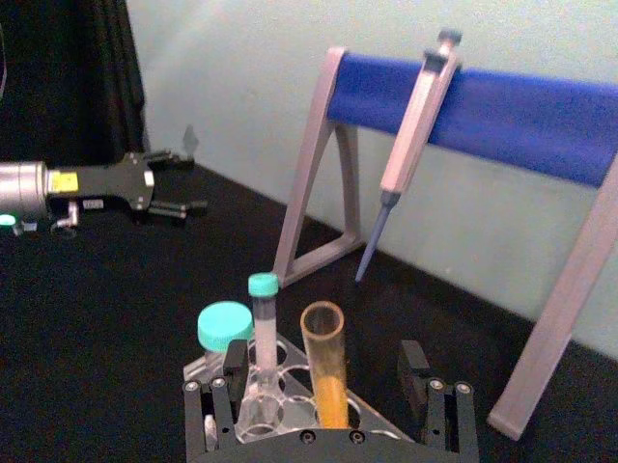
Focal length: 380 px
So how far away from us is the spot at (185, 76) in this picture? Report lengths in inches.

30.9 in

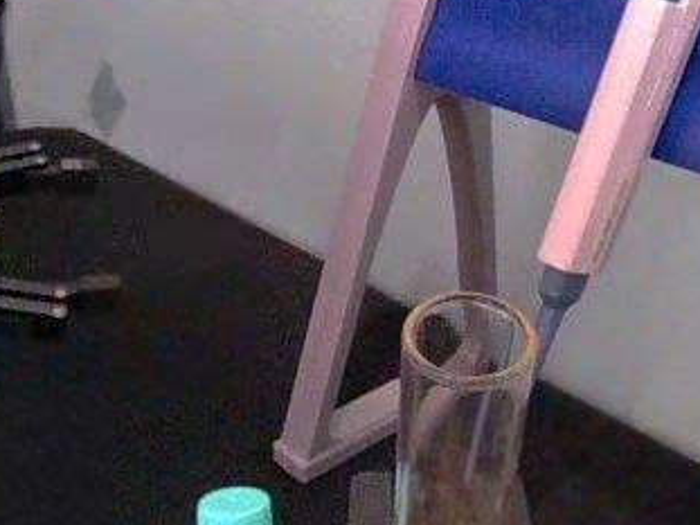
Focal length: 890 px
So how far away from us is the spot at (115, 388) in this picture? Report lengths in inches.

20.5 in

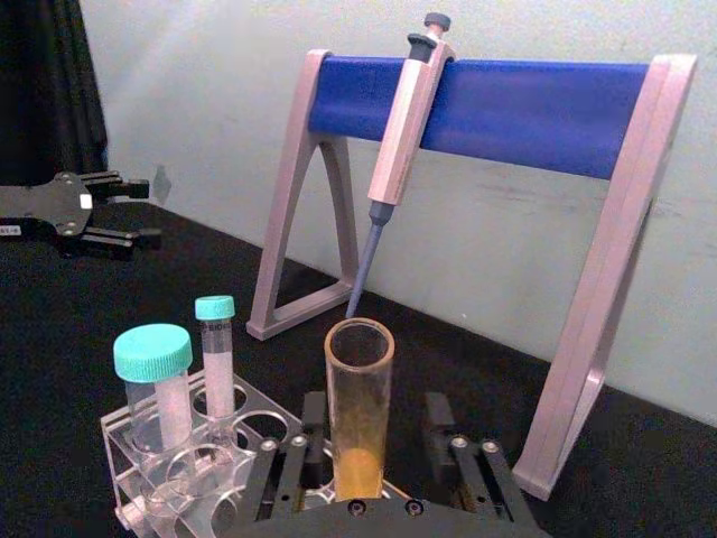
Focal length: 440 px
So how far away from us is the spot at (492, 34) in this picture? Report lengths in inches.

15.6 in

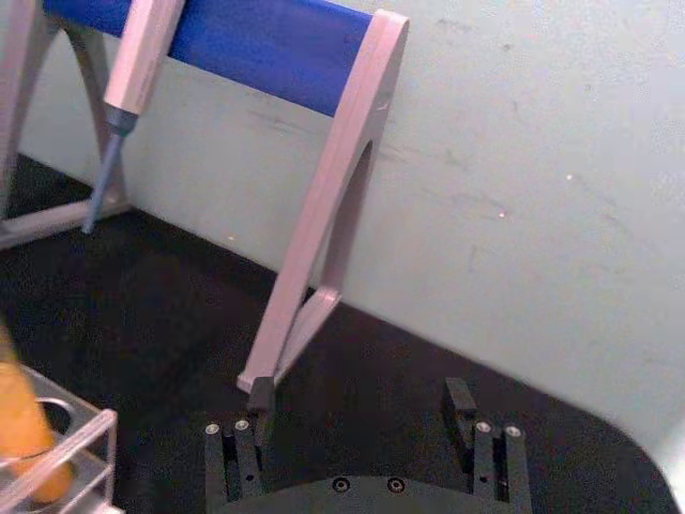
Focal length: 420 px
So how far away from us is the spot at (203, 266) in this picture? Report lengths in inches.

17.5 in

